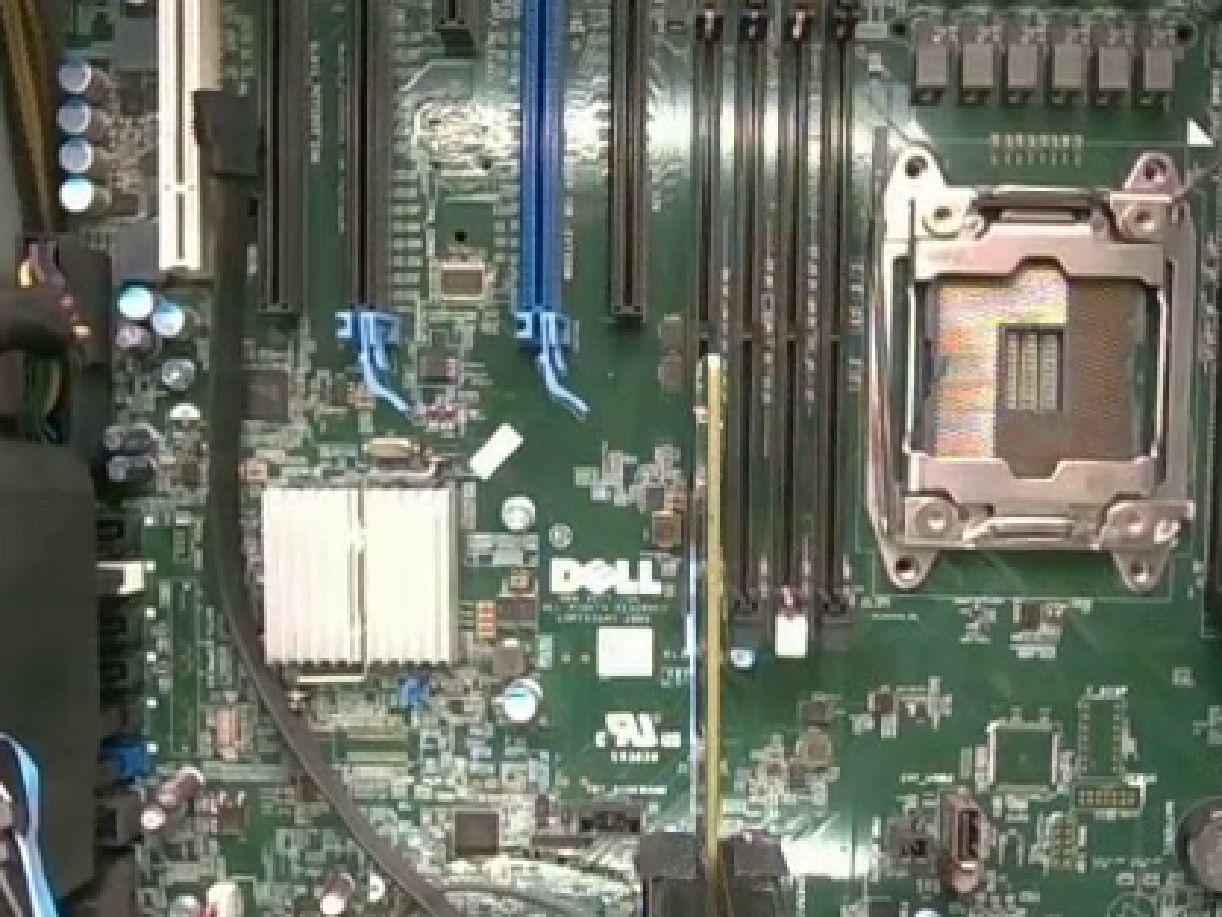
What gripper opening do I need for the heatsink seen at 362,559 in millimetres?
46 mm

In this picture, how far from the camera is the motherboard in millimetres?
274 mm

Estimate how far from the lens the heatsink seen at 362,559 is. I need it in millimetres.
275 mm

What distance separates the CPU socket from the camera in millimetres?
272 mm

